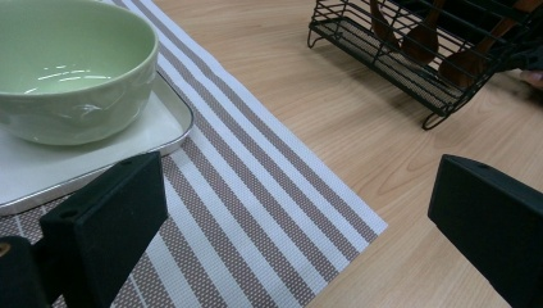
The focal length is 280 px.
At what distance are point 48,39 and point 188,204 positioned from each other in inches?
6.70

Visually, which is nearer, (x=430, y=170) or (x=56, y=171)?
(x=56, y=171)

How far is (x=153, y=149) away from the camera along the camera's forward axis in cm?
19.3

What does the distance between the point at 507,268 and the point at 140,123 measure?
23.5 centimetres

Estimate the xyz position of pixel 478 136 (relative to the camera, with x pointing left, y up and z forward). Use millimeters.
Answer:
(-239, 21, 319)

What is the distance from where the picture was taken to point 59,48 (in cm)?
22.0

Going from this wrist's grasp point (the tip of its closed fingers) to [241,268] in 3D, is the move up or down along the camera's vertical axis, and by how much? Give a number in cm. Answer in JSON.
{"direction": "down", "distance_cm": 6.2}

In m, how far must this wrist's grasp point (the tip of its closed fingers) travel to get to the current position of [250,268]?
0.087

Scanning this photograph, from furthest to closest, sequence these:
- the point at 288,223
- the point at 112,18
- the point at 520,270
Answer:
the point at 112,18, the point at 288,223, the point at 520,270

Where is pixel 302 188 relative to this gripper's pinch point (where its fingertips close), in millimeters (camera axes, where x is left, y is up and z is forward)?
(-15, -19, 105)

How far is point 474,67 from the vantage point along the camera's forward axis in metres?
0.284

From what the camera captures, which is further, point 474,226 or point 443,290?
point 443,290

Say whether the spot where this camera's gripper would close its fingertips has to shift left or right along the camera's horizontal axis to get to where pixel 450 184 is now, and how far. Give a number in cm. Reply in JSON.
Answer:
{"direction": "right", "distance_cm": 4.5}

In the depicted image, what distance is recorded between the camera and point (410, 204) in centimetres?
23.0

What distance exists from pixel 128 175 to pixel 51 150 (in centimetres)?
16.9

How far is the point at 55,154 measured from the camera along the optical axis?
0.192 meters

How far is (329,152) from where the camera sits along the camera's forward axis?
253 millimetres

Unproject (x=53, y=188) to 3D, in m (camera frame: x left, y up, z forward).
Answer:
(0.127, -0.019, 0.161)

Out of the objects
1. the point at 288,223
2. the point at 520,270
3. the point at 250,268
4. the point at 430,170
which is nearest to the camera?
the point at 520,270

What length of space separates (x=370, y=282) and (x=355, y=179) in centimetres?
8.5

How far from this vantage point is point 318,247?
0.618ft

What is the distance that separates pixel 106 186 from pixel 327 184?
0.597 ft

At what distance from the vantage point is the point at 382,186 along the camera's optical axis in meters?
0.237

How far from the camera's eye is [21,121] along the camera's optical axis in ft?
0.499

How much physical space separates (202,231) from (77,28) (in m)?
0.189

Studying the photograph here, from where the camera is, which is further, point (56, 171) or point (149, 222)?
point (56, 171)

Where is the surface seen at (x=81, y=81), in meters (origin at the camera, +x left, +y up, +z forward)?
(0.163, 0.062, 0.236)
